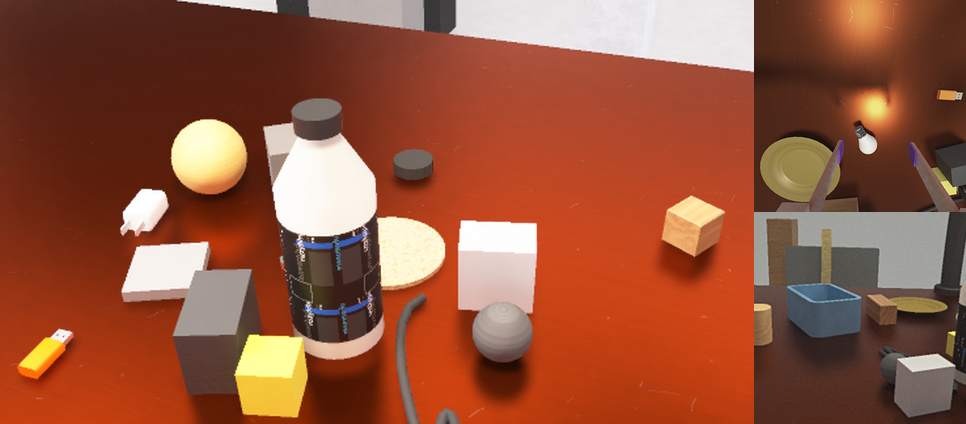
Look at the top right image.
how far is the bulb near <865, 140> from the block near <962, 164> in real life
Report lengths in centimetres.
16.5 cm
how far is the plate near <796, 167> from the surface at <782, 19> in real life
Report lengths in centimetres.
25.6 cm
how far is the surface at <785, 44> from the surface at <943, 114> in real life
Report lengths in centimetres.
29.2 cm
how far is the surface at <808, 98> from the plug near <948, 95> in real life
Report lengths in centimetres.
24.1 cm
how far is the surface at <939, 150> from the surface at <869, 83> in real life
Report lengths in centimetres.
19.1 cm
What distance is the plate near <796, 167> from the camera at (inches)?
10.7 in
